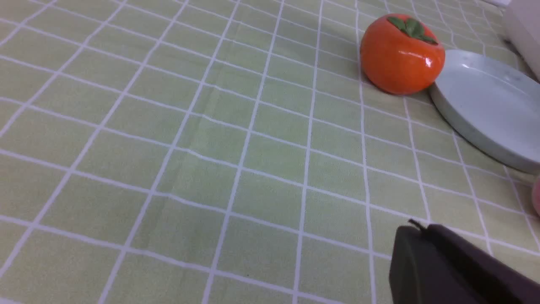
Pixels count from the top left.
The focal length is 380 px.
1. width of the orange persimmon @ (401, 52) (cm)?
Approx. 7.9 centimetres.
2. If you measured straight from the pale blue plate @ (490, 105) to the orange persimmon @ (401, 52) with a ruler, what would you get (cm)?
Approx. 14.6 centimetres.
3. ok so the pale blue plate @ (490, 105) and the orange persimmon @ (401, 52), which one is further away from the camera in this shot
The pale blue plate.
